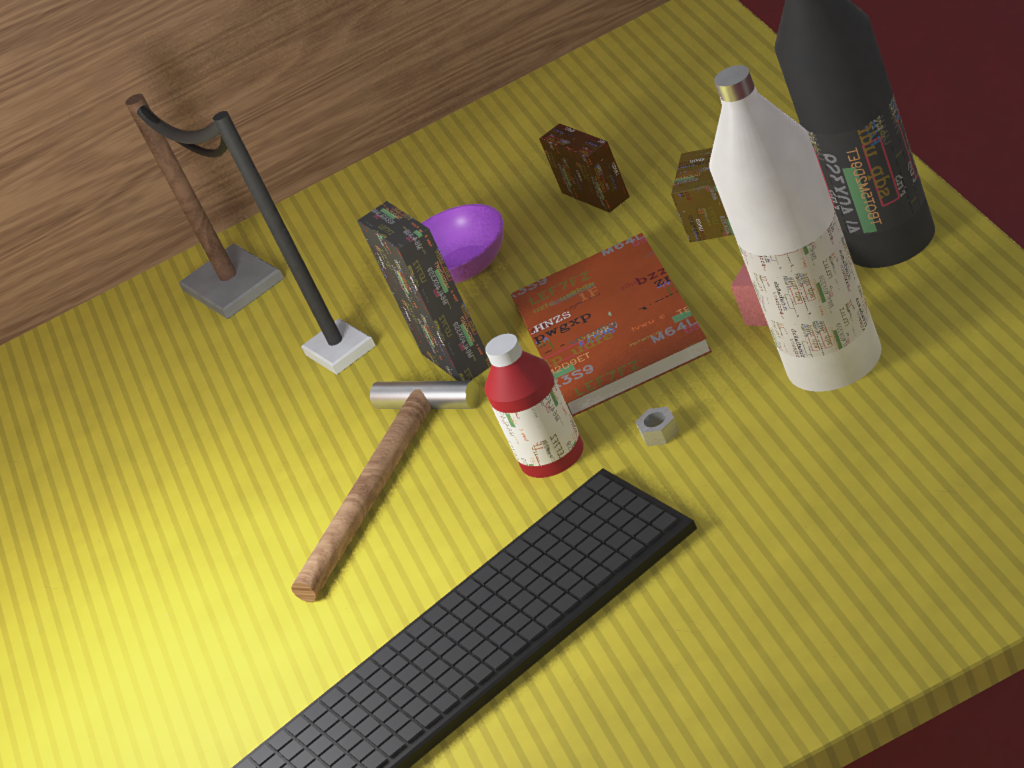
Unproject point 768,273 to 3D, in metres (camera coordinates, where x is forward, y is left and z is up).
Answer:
(2.083, -0.220, 0.095)

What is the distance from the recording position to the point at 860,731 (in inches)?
72.04

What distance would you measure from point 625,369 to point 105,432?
1.961ft

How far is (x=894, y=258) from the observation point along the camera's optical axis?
7.401 feet

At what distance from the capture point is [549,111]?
2.710 meters

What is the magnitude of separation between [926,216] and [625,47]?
1.997 ft

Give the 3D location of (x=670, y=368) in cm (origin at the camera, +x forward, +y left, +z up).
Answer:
(225.8, -14.8, 1.4)

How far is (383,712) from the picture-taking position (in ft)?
6.585

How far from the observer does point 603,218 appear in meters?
2.501

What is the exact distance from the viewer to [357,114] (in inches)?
108.27

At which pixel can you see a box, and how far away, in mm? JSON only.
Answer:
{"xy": [584, 167], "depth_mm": 2482}

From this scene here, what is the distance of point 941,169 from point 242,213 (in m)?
1.208

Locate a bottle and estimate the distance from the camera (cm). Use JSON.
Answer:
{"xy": [790, 239], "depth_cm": 205.4}

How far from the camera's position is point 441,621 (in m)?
2.070

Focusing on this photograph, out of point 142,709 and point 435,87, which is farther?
point 435,87

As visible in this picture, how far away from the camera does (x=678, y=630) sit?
6.502 ft

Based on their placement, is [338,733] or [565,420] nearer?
[338,733]

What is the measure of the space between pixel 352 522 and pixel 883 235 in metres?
0.556

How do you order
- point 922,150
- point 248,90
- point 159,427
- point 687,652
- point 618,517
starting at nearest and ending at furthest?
point 687,652 < point 618,517 < point 159,427 < point 248,90 < point 922,150
